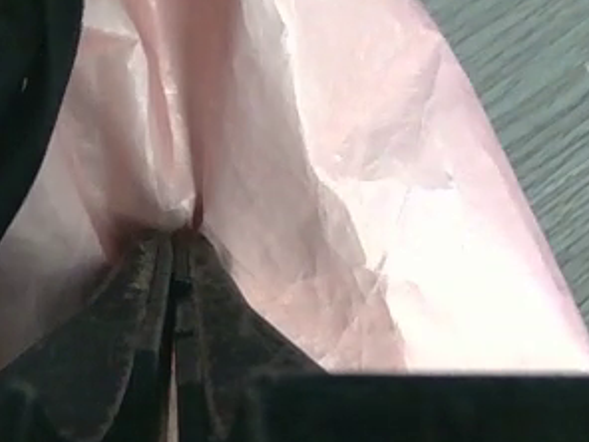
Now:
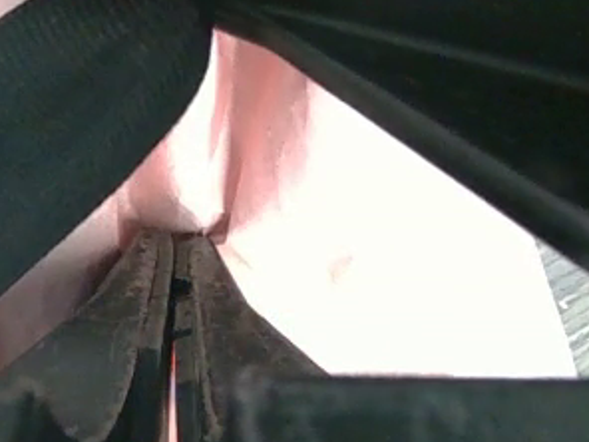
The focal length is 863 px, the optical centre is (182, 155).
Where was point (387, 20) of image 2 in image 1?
moved
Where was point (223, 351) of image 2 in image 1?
on the gripper
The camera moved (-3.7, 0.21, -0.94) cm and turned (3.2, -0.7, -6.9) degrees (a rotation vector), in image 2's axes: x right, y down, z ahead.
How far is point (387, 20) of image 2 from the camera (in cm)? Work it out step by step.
Same point in image 1: it moved, so can't triangulate
Estimated depth ≈ 7.5 cm
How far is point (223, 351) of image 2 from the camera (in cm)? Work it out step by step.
Same point in image 1: it moves with the camera, so can't triangulate
Estimated depth ≈ 9.2 cm
